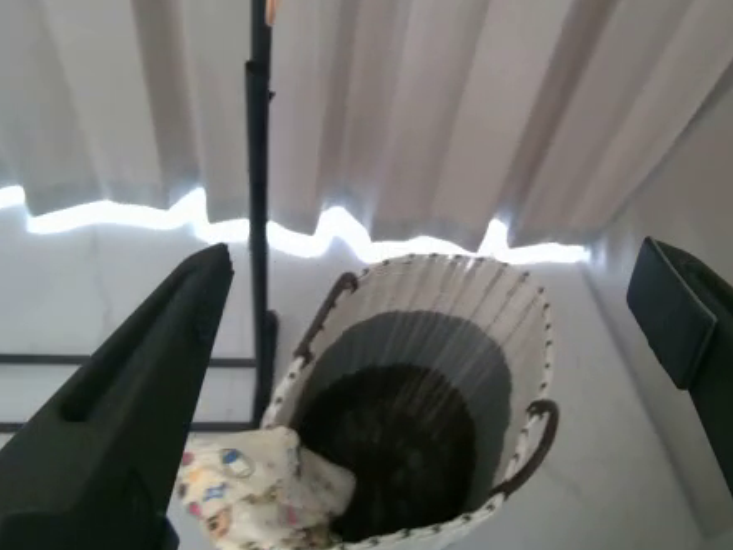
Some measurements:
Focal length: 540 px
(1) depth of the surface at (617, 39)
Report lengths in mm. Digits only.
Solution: 992
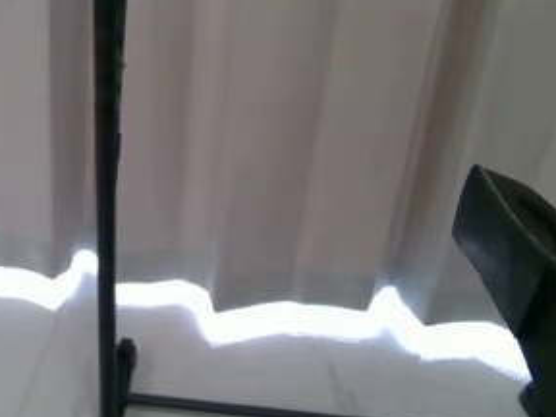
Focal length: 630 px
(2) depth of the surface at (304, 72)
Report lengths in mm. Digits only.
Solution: 1096
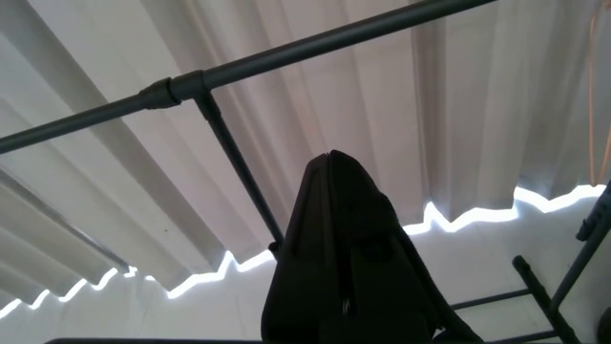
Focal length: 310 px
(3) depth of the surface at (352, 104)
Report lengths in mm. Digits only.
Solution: 909
